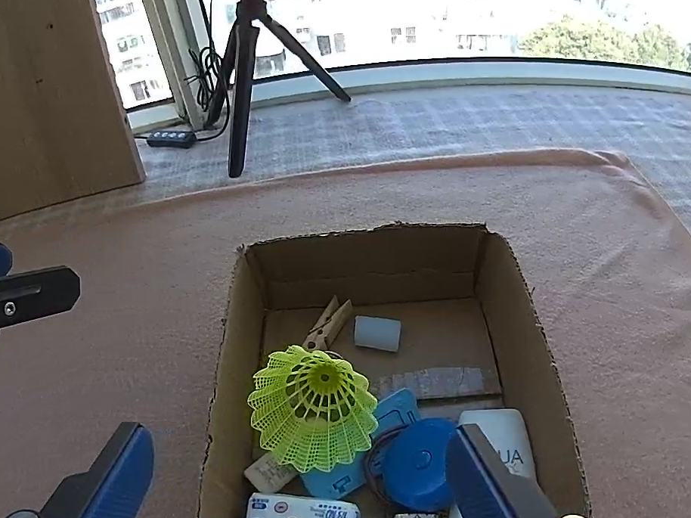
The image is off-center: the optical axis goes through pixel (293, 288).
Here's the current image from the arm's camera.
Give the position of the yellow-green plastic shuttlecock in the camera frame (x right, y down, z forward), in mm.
(8, 51, 232)

